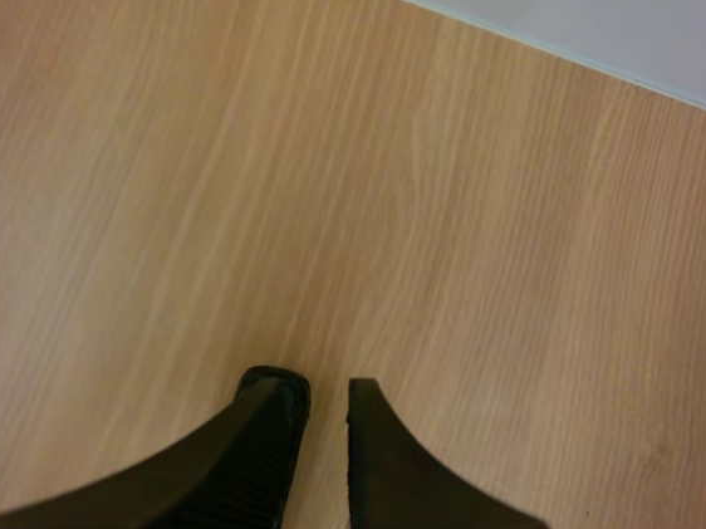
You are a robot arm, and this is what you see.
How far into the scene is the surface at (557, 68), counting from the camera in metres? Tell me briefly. Somewhere near 0.224 m.
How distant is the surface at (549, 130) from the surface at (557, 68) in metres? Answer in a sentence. I'd say 0.031 m.
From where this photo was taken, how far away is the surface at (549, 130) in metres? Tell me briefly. Looks like 0.219 m.
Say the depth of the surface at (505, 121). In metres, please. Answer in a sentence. The camera is 0.218 m from the surface at (505, 121).
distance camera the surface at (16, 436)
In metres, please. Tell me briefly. 0.183 m from the camera.
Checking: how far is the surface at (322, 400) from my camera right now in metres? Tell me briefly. About 0.195 m.
